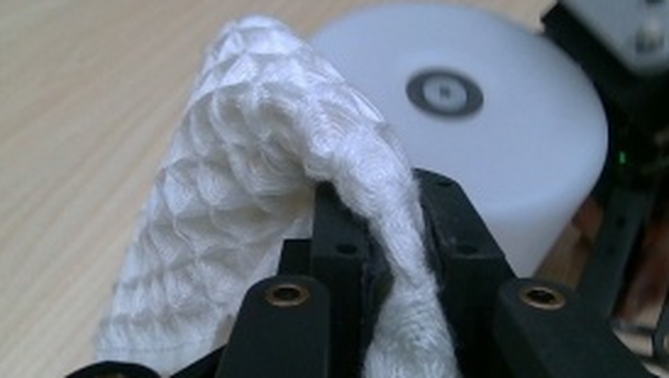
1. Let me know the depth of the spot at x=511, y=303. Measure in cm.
6.8cm
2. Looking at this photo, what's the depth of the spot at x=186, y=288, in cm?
13.1cm
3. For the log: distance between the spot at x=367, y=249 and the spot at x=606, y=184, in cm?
11.6cm
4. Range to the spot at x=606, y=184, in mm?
165mm
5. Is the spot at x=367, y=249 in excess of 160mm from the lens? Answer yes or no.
no
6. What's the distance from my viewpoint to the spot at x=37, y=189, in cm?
25.3cm
